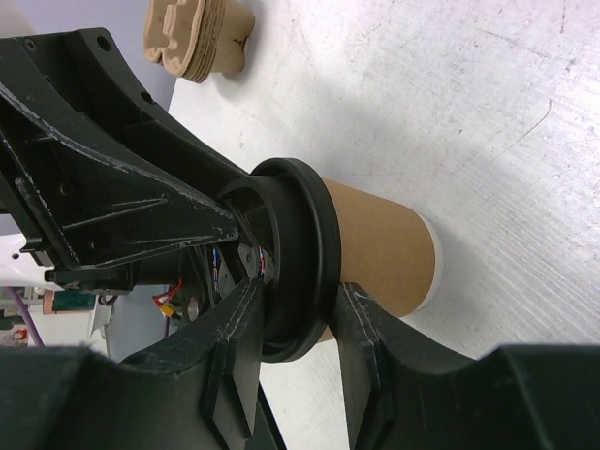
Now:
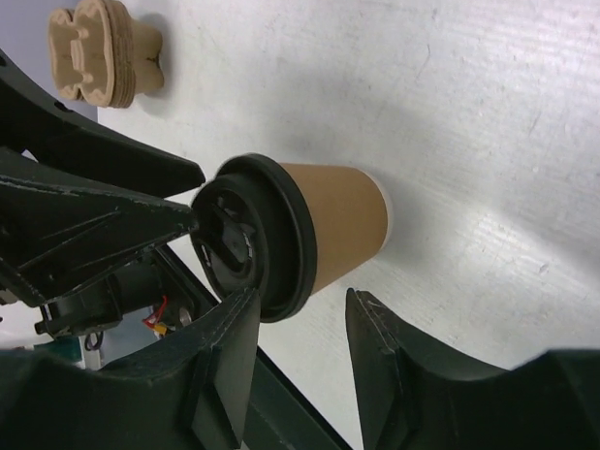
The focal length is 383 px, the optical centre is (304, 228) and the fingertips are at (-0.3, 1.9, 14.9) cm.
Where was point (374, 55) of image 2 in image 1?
[477, 96]
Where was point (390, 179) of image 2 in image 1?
[452, 242]
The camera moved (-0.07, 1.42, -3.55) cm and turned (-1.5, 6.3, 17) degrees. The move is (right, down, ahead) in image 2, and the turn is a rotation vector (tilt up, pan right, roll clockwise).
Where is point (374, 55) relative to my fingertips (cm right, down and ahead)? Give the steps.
In image 1: (477, 96)
Lens distortion: small
Without the rotation = (477, 96) rotated by (1.5, -6.3, -17) degrees = (385, 52)
Disparity in x = 385 - 374 = 11 px
Pixels from centre = 385 - 304 = 81 px
Depth = (focal length * move right - pixels from centre * move ahead) / disparity = (383 * (-0.07) - 81 * (-3.55)) / 11 = (-26.81 - (-287.55)) / 11 = 260.74 / 11 = 23.7 cm
Right of the camera = (x - centre x) * depth / focal length = (374 - 304) * 23.7 / 383 = 4.3 cm
Down from the camera = (y - centre y) * depth / focal length = (55 - 228) * 23.7 / 383 = -10.7 cm
From the fingertips = (right, down, depth) - fingertips = (4.3, -10.7, 23.7) - (-0.3, 1.9, 14.9) = (4.6, -12.6, 8.8) cm
Between the fingers? no
